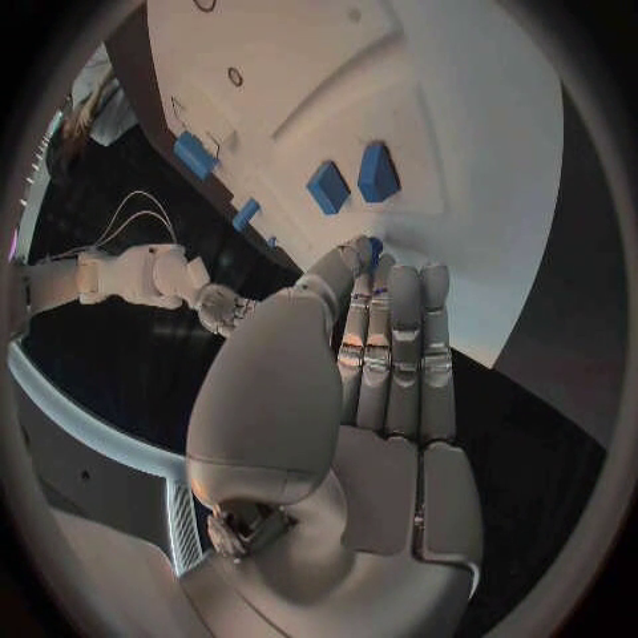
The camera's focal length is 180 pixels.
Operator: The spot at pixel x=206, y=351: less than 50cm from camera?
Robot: nope
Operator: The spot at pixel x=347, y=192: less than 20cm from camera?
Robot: yep
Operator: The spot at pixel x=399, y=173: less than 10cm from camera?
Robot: yep
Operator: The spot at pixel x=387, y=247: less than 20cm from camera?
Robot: yep
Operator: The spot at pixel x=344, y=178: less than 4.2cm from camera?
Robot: nope
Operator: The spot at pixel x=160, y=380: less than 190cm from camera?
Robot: yep
